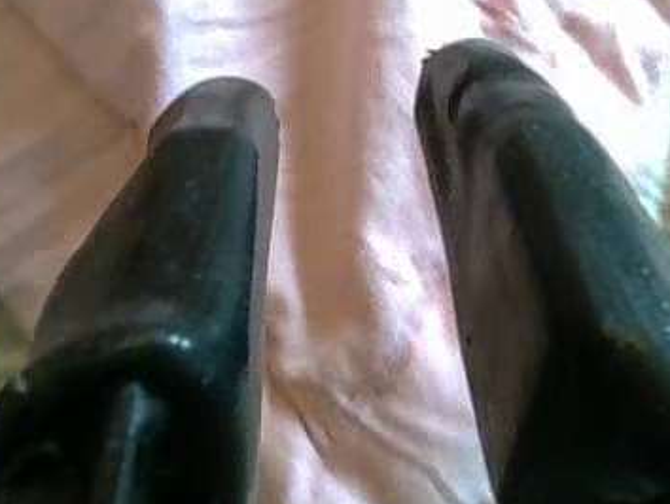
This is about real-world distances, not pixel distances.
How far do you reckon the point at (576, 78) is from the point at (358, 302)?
10 cm
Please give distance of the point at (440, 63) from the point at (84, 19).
12 cm
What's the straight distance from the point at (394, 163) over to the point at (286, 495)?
9 cm
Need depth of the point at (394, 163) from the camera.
20 cm
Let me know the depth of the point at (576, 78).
22 cm
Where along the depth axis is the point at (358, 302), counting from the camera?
20 cm
